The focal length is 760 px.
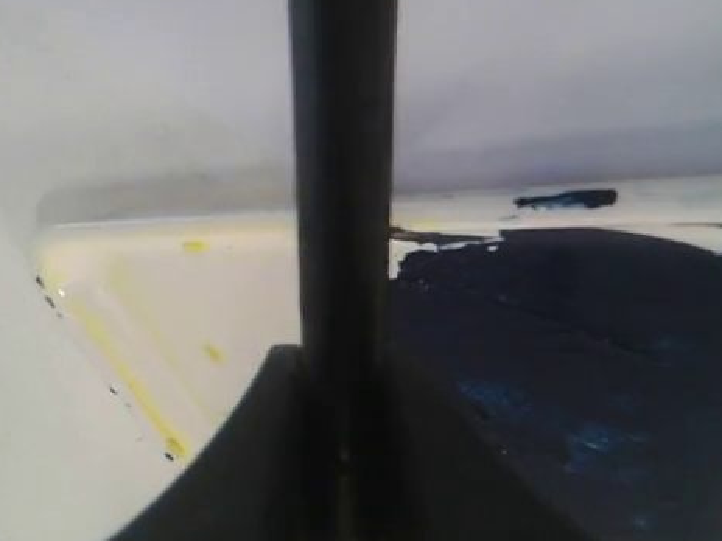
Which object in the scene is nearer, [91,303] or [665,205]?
[665,205]

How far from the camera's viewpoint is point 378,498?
10.9 cm

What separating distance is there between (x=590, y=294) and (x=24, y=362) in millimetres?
218

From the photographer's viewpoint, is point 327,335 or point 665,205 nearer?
point 327,335

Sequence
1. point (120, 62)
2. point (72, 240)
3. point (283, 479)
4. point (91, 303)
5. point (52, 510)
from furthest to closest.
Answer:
point (52, 510), point (91, 303), point (72, 240), point (120, 62), point (283, 479)

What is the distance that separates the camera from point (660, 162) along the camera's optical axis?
0.13 meters

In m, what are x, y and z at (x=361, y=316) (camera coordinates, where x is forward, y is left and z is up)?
(0.096, 0.000, -0.006)

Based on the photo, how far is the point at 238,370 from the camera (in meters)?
0.23

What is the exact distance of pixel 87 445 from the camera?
31.8 cm

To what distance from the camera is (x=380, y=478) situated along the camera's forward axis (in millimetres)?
107

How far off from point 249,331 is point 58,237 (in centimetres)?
5.7

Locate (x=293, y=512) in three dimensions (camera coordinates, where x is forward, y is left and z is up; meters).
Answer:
(0.095, 0.008, -0.029)

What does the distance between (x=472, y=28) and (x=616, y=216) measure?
0.04 m

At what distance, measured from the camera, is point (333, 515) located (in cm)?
10.6

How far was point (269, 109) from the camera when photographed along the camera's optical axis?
15.5 centimetres

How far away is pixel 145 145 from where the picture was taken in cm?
17.8

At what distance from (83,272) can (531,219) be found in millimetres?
133

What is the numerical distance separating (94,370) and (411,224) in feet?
0.54

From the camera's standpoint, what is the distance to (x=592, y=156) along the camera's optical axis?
13.4 centimetres

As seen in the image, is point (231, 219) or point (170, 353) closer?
point (231, 219)

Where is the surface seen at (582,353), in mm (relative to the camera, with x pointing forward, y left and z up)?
(167, -47, -17)

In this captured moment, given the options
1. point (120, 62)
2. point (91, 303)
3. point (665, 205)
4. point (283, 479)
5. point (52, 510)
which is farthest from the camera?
point (52, 510)
